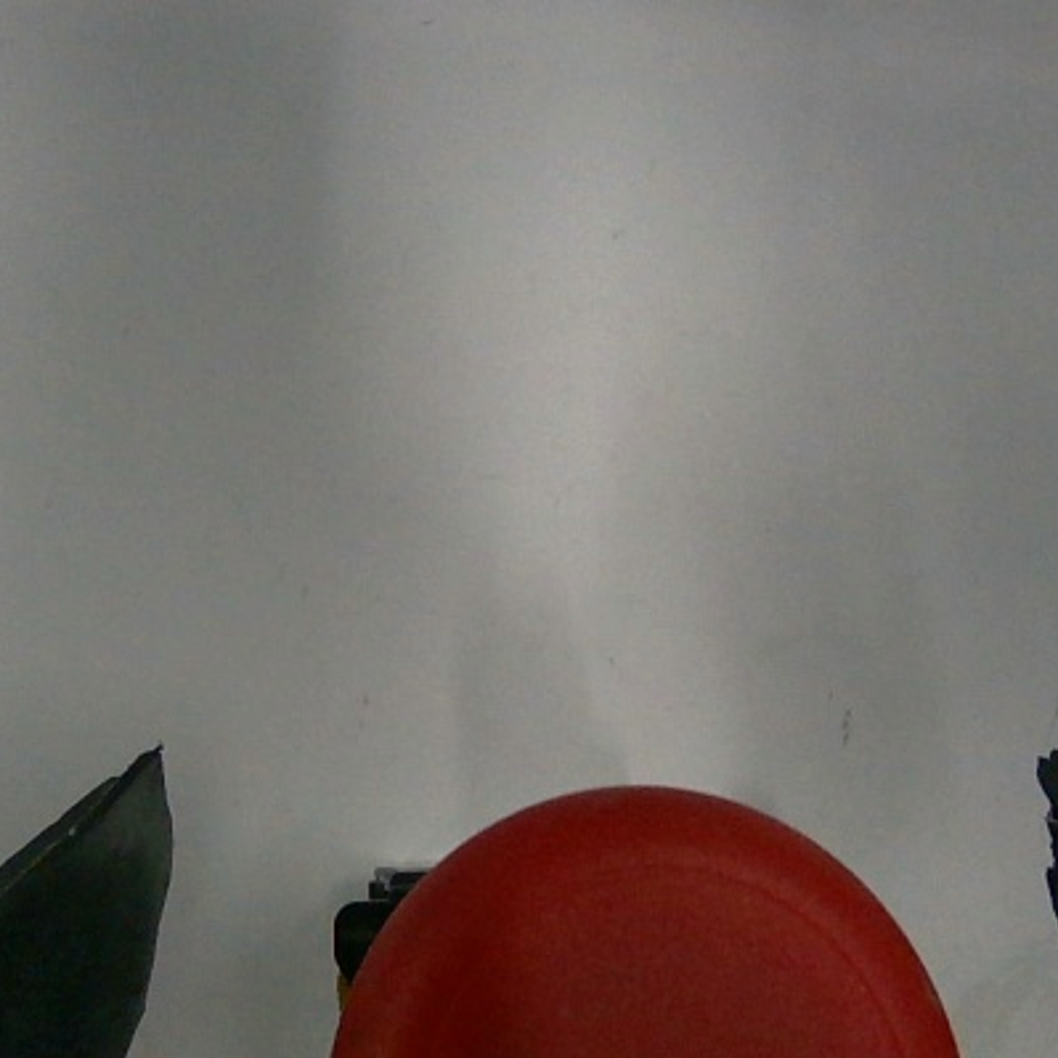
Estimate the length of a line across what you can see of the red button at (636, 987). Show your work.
Physical size ≈ 3.8 cm
Edges: (353, 987), (932, 987)
Size in the image = 932 − 353 = 579 px
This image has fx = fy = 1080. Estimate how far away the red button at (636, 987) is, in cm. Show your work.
Depth = focal length × physical size ÷ size in the image = 1080 × 3.8 ÷ 579 = 7.1 cm
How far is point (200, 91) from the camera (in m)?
0.162
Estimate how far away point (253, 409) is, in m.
0.148
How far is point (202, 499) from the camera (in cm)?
14.4
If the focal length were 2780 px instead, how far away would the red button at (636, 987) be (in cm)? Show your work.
Depth = focal length × physical size ÷ size in the image = 2780 × 3.8 ÷ 579 = 18.2 cm
